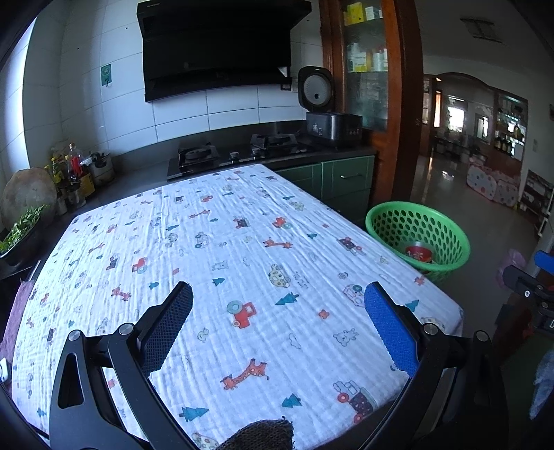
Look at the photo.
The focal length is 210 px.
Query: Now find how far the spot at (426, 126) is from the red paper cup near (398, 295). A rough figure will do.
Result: There isn't a red paper cup in this view.
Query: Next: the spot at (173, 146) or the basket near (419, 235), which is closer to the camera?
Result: The basket near (419, 235) is in front.
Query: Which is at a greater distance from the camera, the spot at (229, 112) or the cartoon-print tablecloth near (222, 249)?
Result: It would be the spot at (229, 112).
